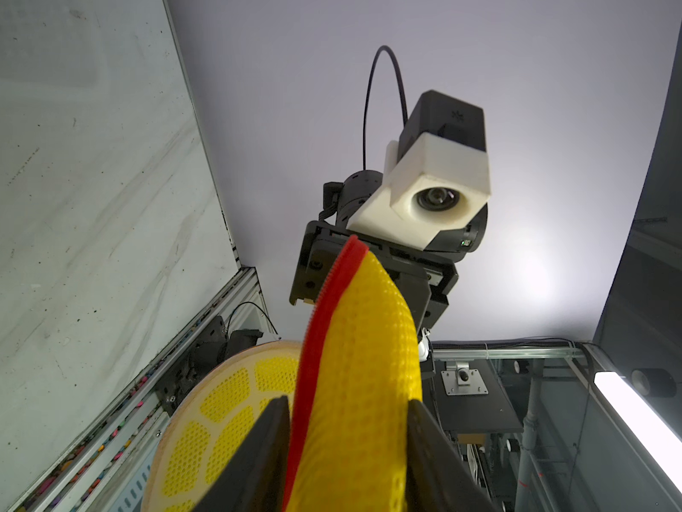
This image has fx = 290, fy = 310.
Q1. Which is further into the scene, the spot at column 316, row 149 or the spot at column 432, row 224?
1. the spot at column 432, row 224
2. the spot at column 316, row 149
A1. 2

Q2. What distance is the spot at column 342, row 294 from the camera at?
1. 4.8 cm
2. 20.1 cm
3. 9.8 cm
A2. 3

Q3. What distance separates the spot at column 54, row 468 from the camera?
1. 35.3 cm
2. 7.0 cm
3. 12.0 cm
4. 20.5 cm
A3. 1

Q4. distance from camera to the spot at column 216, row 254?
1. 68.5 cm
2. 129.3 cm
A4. 1

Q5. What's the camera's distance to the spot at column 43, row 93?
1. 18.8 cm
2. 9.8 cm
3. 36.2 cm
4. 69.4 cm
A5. 3

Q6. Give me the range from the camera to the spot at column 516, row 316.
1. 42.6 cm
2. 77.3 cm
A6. 2

